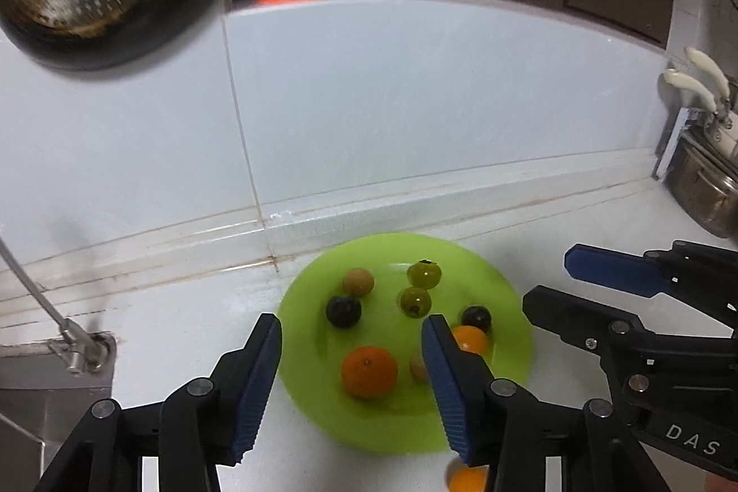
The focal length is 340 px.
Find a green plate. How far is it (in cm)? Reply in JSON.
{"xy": [400, 422], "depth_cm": 22.1}
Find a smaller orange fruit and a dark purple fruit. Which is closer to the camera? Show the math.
Smaller orange fruit: at (468, 482), depth: about 17.0 cm
Dark purple fruit: at (344, 310), depth: about 27.7 cm
Compare the depths: 17.0 < 27.7
Closer: smaller orange fruit
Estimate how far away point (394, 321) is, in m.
0.295
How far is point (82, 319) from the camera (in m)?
0.296
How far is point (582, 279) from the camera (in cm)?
15.1
